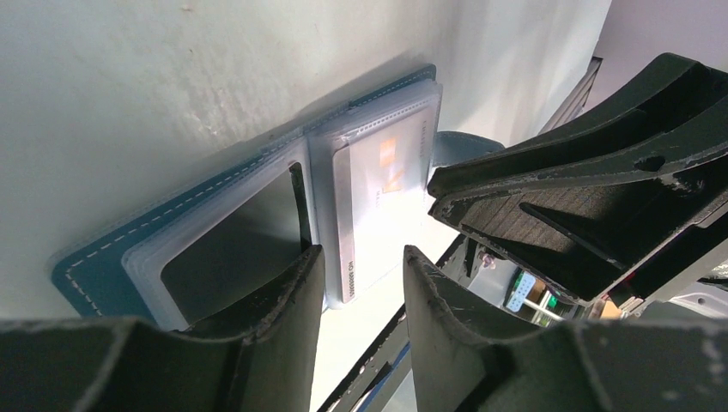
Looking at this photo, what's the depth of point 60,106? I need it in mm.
71
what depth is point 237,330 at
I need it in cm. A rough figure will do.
7
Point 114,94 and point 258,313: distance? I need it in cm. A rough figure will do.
6
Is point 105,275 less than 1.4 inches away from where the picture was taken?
No
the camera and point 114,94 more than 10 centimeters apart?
No
